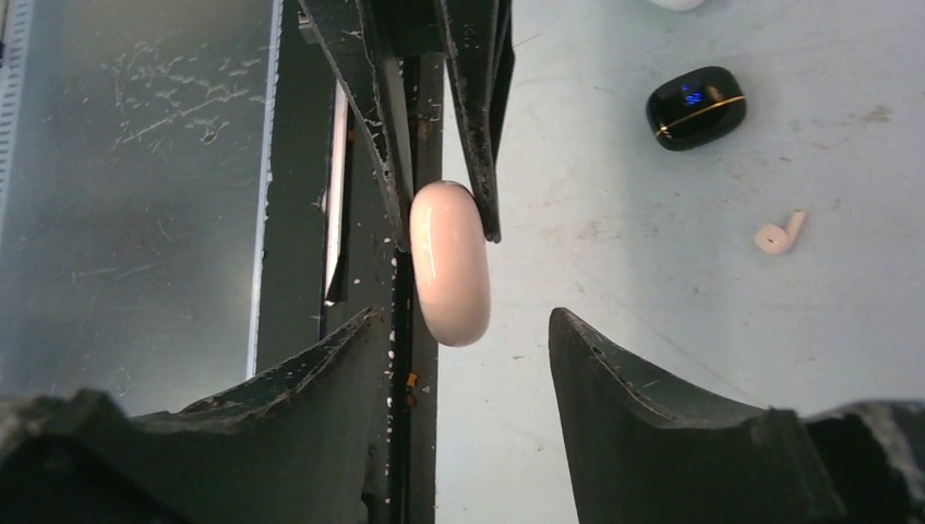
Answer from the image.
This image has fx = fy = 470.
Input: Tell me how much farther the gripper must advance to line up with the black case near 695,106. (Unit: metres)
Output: ~0.165 m
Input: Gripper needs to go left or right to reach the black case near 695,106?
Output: Right
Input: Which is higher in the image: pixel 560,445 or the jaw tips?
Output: The jaw tips
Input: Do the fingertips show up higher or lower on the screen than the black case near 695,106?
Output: Lower
